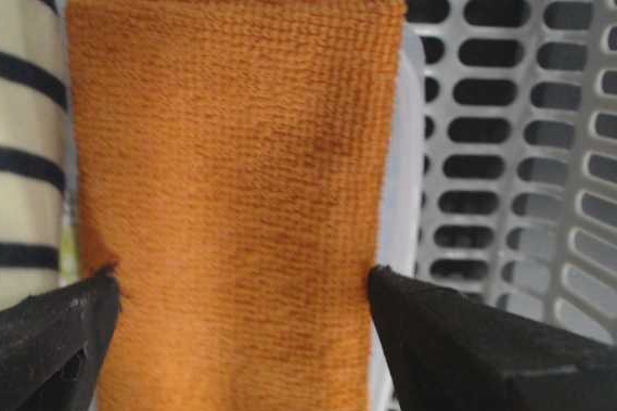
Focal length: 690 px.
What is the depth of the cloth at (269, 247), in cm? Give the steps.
True size ≈ 6.5 cm
Edge pixels: (81, 247), (375, 247)
Apparent size = 375 − 81 = 294 px
Depth = focal length × true size / apparent size = 690 × 6.5 / 294 = 15.3 cm
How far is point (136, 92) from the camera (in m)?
0.141
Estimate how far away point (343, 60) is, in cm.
13.8
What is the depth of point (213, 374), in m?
0.158
